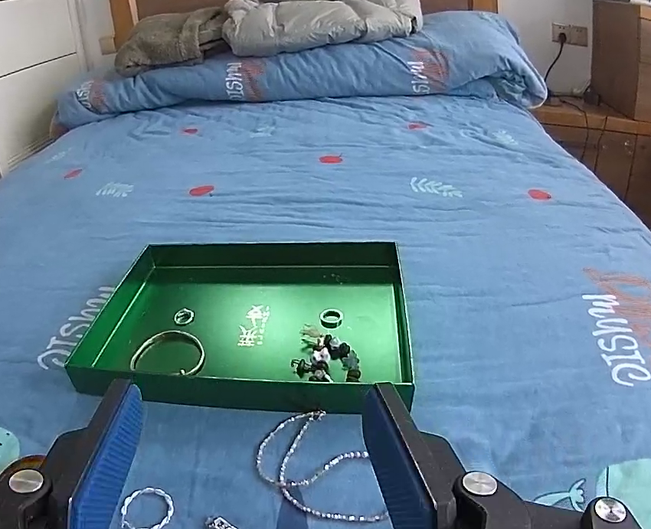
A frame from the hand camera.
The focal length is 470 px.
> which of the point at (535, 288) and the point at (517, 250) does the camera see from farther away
the point at (517, 250)
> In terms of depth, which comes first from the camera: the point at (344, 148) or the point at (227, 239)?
the point at (227, 239)
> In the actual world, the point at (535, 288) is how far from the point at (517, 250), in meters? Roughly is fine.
approximately 0.09 metres
